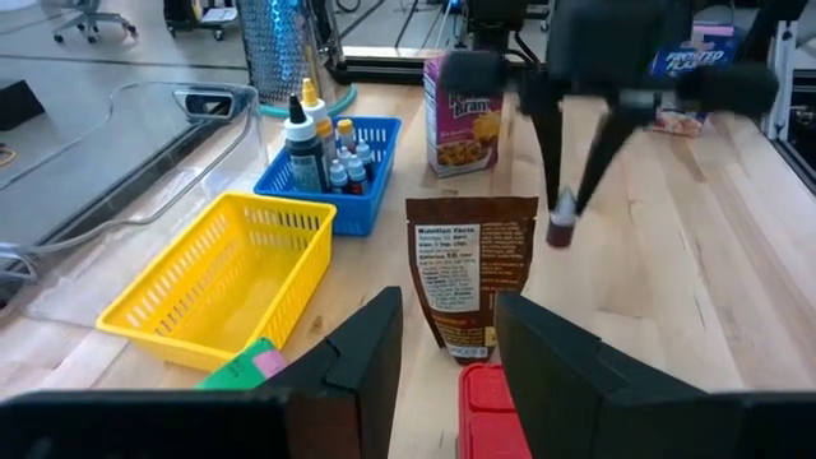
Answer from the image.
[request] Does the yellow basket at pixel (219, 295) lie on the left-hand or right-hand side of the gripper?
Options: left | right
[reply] left
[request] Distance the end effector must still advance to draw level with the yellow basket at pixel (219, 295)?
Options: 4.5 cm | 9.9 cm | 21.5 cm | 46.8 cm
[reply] 21.5 cm
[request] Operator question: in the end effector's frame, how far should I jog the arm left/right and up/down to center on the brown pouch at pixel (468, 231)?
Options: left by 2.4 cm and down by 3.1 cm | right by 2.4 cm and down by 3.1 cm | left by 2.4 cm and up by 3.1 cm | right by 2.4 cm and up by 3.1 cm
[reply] right by 2.4 cm and down by 3.1 cm
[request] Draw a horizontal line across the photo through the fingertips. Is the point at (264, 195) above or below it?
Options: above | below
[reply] above
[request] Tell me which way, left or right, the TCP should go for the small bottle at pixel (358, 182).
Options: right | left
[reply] left
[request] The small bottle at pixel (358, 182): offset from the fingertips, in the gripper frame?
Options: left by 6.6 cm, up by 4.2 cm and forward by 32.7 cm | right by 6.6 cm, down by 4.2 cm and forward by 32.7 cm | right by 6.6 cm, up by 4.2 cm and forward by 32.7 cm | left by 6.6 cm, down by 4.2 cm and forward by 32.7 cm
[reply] left by 6.6 cm, down by 4.2 cm and forward by 32.7 cm
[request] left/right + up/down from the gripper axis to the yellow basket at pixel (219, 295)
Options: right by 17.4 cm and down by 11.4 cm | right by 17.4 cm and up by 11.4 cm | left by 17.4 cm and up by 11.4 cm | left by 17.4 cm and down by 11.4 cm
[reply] left by 17.4 cm and down by 11.4 cm
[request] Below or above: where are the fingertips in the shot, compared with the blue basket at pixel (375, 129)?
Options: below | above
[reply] below
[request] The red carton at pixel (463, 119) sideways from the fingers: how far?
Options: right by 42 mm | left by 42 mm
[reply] right by 42 mm
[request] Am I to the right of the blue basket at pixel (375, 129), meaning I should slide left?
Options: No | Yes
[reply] Yes
